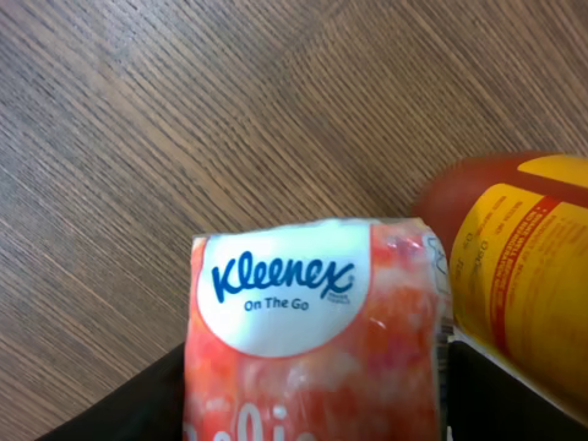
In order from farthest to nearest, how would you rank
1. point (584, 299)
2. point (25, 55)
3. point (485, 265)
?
point (25, 55) → point (485, 265) → point (584, 299)

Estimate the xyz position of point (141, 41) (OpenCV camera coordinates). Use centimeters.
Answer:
(-5.1, -6.1, 13.9)

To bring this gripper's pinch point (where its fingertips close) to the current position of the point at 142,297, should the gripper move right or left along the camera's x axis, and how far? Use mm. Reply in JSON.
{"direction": "left", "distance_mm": 64}

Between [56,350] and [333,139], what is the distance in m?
0.13

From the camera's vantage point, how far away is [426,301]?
0.07 metres

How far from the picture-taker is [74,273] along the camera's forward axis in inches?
5.99

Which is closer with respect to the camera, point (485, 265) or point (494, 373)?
point (494, 373)

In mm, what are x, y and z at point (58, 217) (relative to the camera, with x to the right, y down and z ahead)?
(-83, -1, 148)

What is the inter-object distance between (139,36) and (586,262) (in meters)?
0.14

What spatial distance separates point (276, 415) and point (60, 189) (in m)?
0.12

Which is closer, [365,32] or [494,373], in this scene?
[494,373]

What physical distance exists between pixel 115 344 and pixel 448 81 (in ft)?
0.53

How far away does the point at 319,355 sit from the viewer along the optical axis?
0.07 meters

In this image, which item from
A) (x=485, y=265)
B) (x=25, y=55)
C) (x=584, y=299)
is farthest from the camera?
(x=25, y=55)

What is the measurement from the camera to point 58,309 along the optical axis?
0.506 feet

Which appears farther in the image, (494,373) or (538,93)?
(538,93)

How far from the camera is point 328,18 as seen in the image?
139 millimetres

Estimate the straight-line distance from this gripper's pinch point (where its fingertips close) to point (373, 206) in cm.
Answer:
7.2

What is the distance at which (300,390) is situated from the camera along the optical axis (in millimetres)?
68

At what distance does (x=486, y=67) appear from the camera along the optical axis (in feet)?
0.47

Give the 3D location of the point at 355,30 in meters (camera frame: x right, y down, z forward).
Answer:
(0.022, -0.068, 0.140)

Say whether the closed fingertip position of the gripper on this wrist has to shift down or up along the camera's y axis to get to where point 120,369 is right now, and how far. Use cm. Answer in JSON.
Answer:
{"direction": "down", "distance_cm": 2.4}

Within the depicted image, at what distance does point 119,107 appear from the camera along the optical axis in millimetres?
142

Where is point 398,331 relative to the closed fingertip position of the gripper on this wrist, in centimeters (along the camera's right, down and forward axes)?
(1.1, -1.4, -2.5)

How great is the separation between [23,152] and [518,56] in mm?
181

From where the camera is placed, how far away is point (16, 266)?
0.15 m
